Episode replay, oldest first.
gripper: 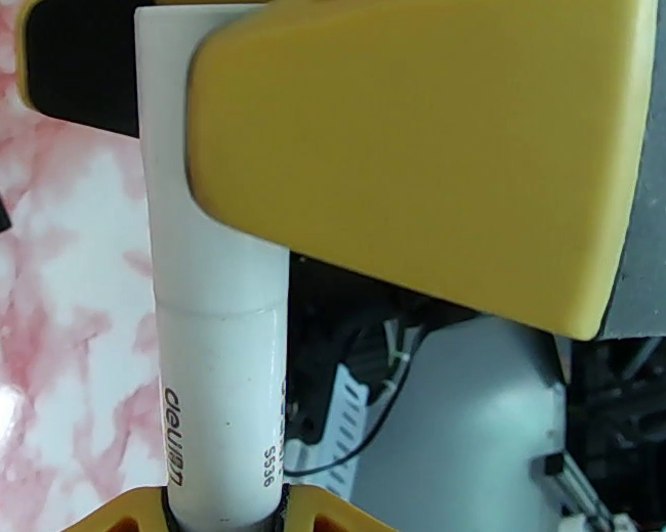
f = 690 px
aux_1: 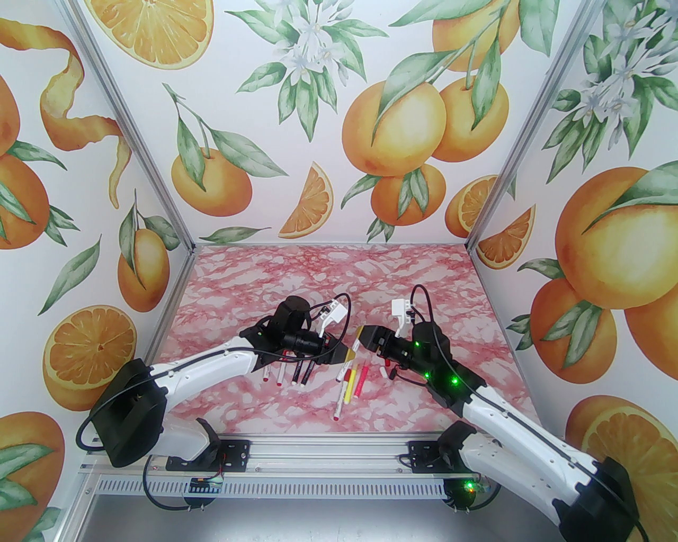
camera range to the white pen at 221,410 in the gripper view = 0.073 m
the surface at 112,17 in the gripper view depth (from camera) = 0.087 m
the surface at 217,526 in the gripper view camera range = 0.079 m
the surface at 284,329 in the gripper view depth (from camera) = 0.076 m
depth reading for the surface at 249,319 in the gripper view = 0.070 m
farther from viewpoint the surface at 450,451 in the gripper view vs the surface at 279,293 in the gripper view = the surface at 450,451 in the gripper view
